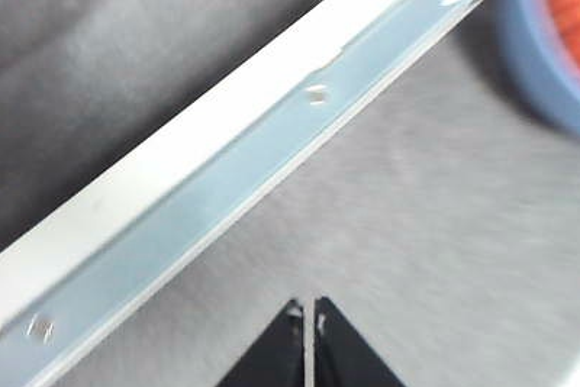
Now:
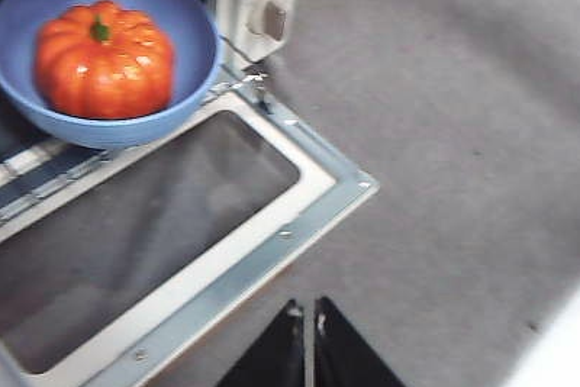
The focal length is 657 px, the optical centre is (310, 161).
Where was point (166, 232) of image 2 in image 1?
[92, 57]
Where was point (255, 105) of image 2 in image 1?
out of view
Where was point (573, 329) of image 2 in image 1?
out of view
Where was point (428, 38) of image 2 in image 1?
out of view
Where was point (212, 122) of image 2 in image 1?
out of view
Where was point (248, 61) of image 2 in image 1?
out of view
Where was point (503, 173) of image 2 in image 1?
out of view
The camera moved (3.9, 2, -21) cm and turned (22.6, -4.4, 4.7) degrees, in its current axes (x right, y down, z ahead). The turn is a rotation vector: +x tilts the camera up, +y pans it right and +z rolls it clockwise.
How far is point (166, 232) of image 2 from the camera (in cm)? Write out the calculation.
Same point in image 1: (92, 57)
Lens distortion: small
Without the rotation = (92, 57) rotated by (-22.6, 4.4, -4.7) degrees = (146, 336)
Disparity in y = 336 - 232 = 104 px
Pixels from centre = 336 - 161 = 175 px
Depth = (focal length * move down - pixels from centre * move ahead) / disparity = (657 * 2 - 175 * (-21)) / 104 = (1314 - (-3675)) / 104 = 4989 / 104 = 48.0 cm
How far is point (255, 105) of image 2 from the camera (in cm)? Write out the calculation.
Same point in image 1: out of view, so can't triangulate
Depth: about 52.8 cm
